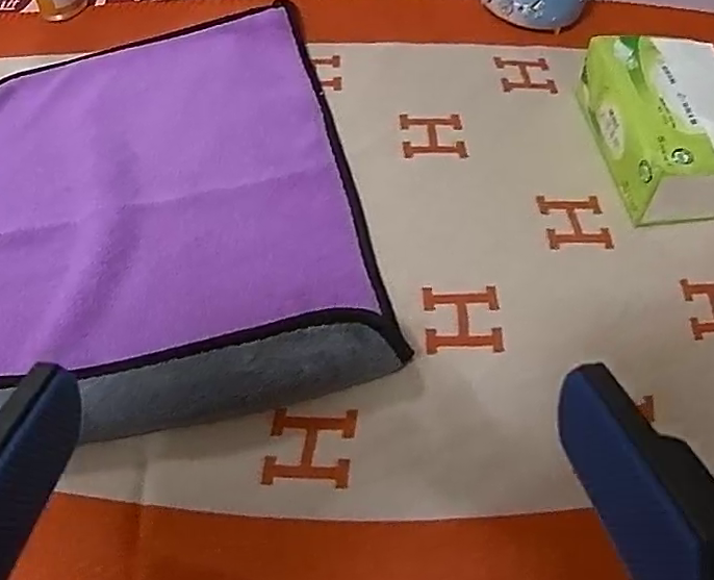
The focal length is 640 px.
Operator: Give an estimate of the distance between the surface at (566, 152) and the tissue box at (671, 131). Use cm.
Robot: 9.0 cm.
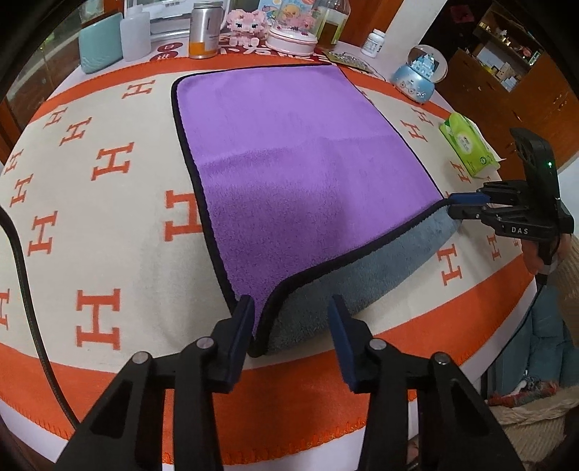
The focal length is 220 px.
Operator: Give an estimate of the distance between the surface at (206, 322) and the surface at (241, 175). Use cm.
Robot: 11.9 cm.
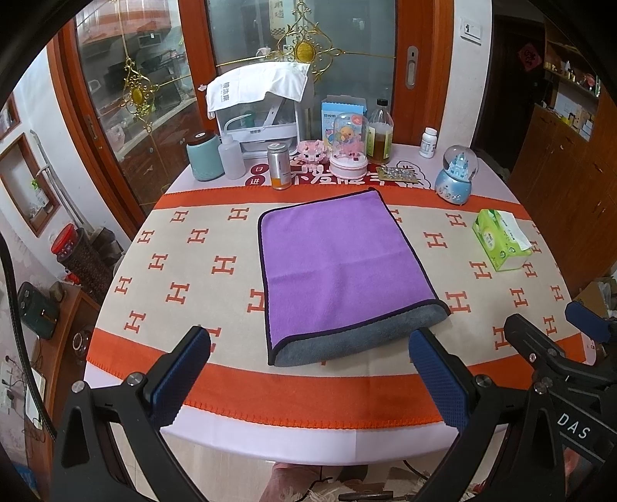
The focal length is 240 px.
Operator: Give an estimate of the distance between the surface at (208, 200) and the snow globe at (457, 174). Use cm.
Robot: 65.5 cm.
